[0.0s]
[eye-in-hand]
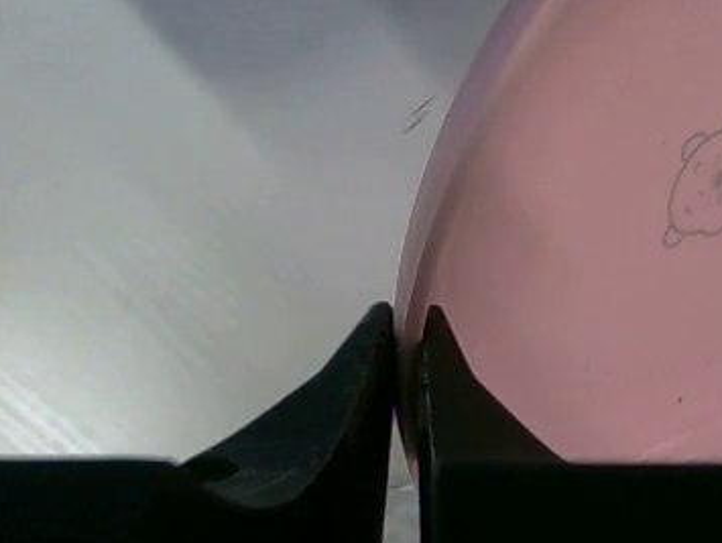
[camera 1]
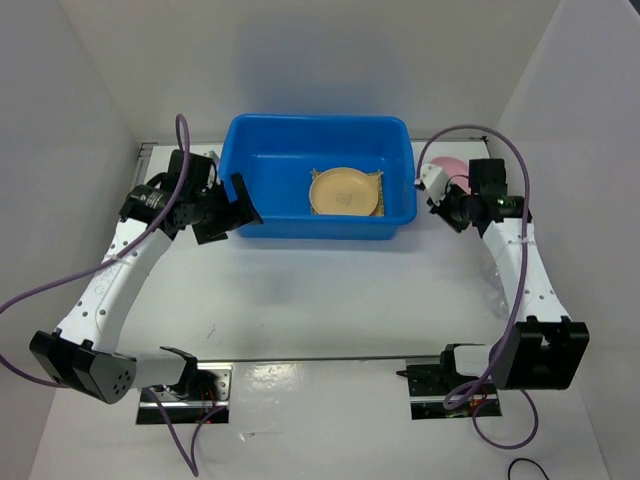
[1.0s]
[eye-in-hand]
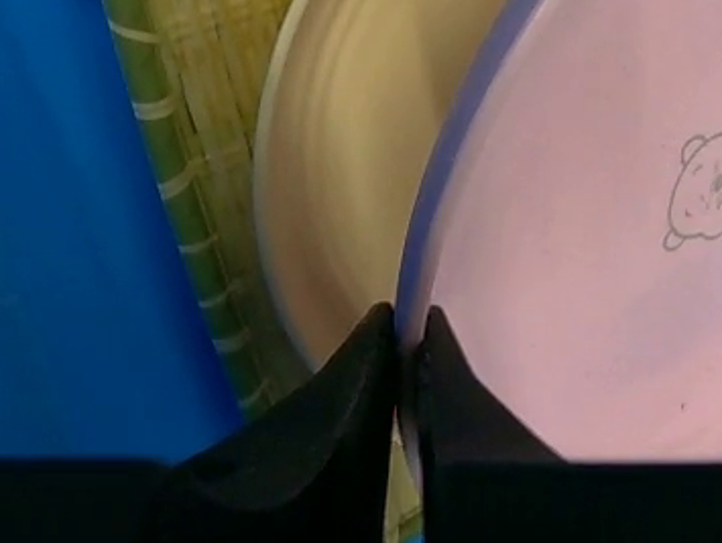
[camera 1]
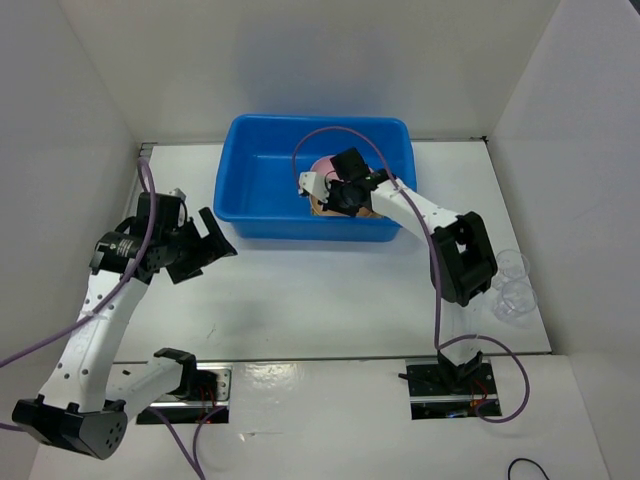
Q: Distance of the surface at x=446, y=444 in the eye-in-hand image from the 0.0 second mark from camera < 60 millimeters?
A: No.
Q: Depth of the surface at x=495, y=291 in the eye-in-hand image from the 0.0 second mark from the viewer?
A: 157 millimeters from the camera.
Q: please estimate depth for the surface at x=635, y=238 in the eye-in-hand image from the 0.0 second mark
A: It's 168 millimeters away.
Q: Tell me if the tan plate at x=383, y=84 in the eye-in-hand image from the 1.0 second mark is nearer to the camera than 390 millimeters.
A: Yes.
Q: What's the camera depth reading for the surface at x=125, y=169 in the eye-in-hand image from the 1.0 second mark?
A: Depth: 200 millimeters.
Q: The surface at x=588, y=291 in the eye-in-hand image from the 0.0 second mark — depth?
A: 171 millimeters, roughly.
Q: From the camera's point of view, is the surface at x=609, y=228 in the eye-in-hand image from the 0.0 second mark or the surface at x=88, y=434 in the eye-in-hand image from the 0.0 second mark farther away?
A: The surface at x=88, y=434 in the eye-in-hand image from the 0.0 second mark is more distant.
